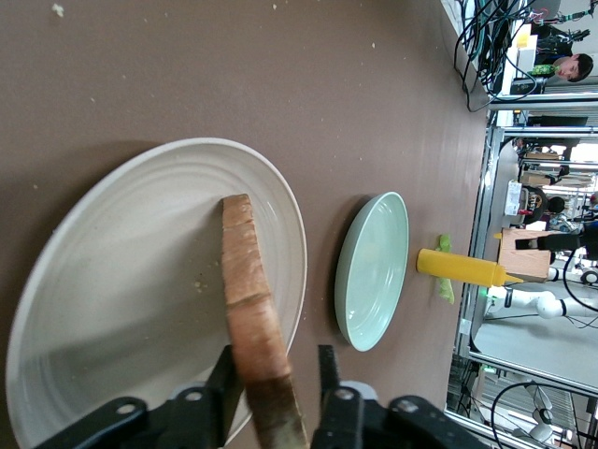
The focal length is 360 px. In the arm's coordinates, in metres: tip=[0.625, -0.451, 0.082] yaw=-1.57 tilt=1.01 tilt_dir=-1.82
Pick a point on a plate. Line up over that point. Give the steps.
Plate: at (121, 281)
Going straight down, the gripper lands at: (161, 314)
Gap right in the image ≈ -0.020 m
Gap up in the image ≈ 0.029 m
Image right, in the arm's axes = (cos(yaw), sin(yaw)) = (cos(-1.57), sin(-1.57)) = (0.001, -1.000)
Image up, in the arm's axes = (-sin(yaw), cos(yaw)) = (1.000, 0.001)
Move = gap right * image right + gap up * image up = -0.020 * (0.001, -1.000) + 0.029 * (1.000, 0.001) = (0.029, 0.020) m
Goal = tip + move = (0.625, -0.451) + (0.029, 0.020) = (0.654, -0.431) m
Distance to move = sqrt(0.029^2 + 0.020^2) = 0.035 m
Lined up before the move (within 0.02 m)? 0.035 >= 0.02, so no
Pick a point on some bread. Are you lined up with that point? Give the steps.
Bread: at (257, 327)
Going straight down, the gripper lands at: (161, 314)
Gap right in the image ≈ -0.011 m, ignoring height (the point only appears right of the landing spot because of the viewpoint)
Gap up in the image ≈ 0.025 m, ignoring height (the point only appears below the landing spot because of the viewpoint)
Image right, in the arm's axes = (cos(yaw), sin(yaw)) = (cos(-1.57), sin(-1.57)) = (0.001, -1.000)
Image up, in the arm's axes = (-sin(yaw), cos(yaw)) = (1.000, 0.001)
Move = gap right * image right + gap up * image up = -0.011 * (0.001, -1.000) + 0.025 * (1.000, 0.001) = (0.025, 0.011) m
Goal = tip + move = (0.625, -0.451) + (0.025, 0.011) = (0.650, -0.440) m
Distance to move = sqrt(0.025^2 + 0.011^2) = 0.027 m
Lined up (within 0.02 m)? 0.027 >= 0.02, so no
